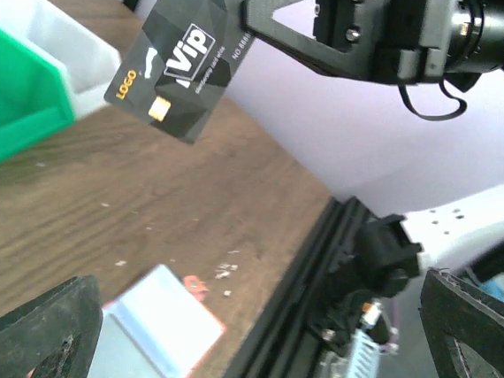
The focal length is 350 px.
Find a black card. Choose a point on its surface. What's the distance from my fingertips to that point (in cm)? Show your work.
Where the fingertips would meet: pixel (261, 295), depth: about 9.5 cm
Black card: pixel (191, 45), depth: about 17.9 cm
Ahead = object depth - fingertip depth = 17.9 - 9.5 = 8.4 cm
Right of the fingertips: about -3.6 cm
Down from the fingertips: about -9.8 cm
Distance = sqrt(ahead^2 + right^2 + down^2) = sqrt(8.4^2 + (-3.6)^2 + (-9.8)^2) = 13.4 cm
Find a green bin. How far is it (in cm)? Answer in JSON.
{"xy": [20, 98], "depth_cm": 42.9}
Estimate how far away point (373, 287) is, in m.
0.446
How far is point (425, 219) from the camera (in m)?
0.441
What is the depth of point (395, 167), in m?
0.738
